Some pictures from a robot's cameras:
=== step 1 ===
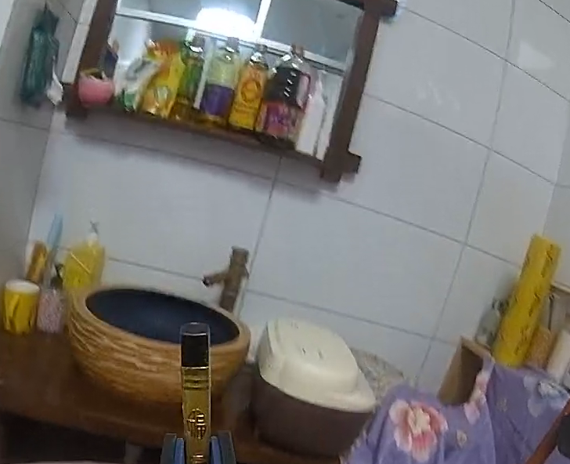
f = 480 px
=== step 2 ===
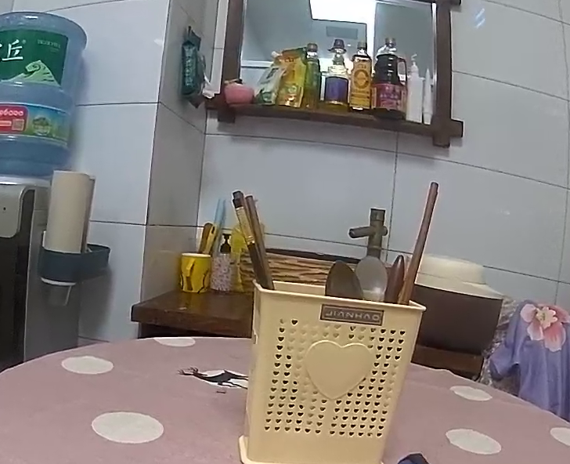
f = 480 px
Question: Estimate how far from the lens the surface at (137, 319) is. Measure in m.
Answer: 1.02 m

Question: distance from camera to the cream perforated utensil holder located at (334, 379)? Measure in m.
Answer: 0.38 m

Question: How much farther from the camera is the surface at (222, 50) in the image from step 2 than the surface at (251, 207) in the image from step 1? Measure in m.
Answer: 0.24 m

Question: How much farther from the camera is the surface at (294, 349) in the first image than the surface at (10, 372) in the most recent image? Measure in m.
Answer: 0.35 m

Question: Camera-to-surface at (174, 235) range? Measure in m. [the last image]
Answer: 1.29 m

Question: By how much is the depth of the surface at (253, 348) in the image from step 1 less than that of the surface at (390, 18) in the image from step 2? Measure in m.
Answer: 0.20 m

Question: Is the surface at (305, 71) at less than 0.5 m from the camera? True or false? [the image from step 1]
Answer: False

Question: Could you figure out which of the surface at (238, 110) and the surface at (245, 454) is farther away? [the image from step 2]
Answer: The surface at (238, 110)

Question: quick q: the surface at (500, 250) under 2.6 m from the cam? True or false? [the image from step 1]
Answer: True

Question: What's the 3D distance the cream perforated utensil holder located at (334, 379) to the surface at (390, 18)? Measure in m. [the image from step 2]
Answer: 1.38 m

